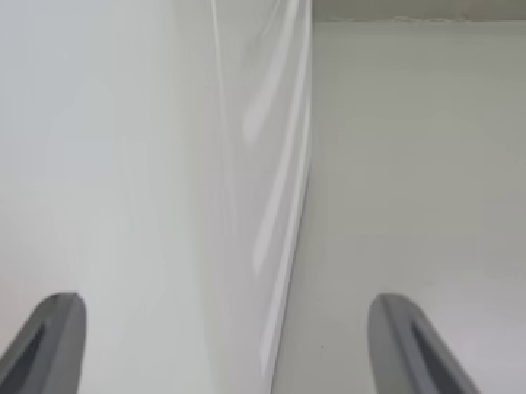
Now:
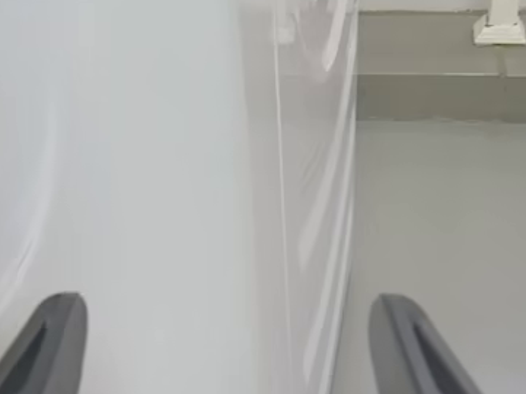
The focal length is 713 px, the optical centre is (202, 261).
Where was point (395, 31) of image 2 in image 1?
out of view
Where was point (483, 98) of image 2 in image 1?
out of view
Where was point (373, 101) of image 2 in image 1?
out of view
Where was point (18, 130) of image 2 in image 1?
out of view
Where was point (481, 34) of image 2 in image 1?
out of view
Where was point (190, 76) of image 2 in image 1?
out of view
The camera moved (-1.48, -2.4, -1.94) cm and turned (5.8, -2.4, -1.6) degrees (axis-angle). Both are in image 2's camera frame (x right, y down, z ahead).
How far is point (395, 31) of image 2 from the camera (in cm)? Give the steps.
In image 1: out of view, so can't triangulate
Depth ≈ 116.5 cm
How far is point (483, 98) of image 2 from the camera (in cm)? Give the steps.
In image 1: out of view, so can't triangulate
Depth ≈ 103.0 cm
